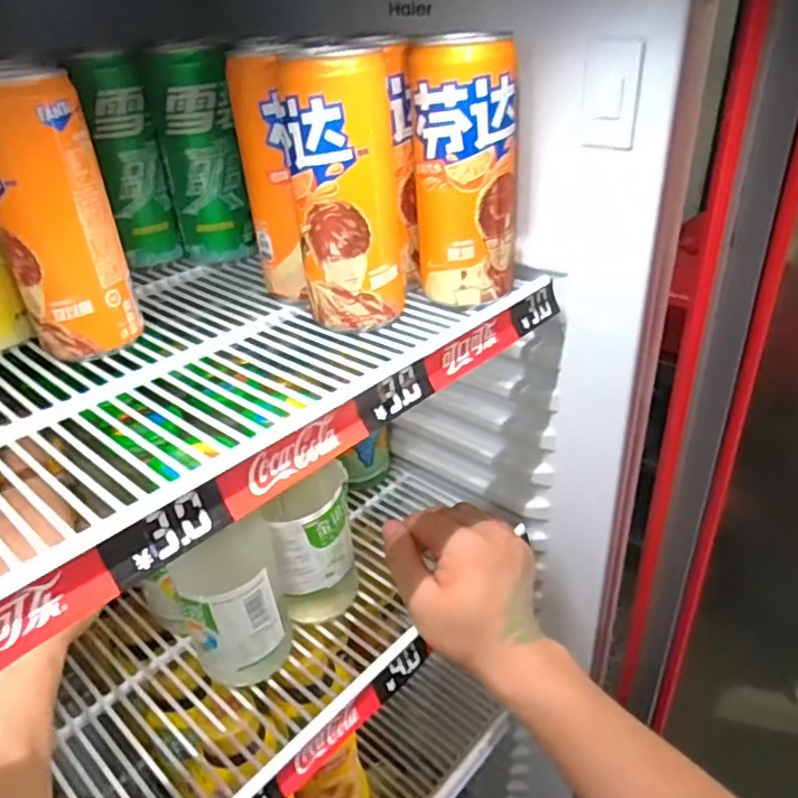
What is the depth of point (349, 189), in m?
0.33
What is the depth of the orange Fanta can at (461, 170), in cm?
37.9
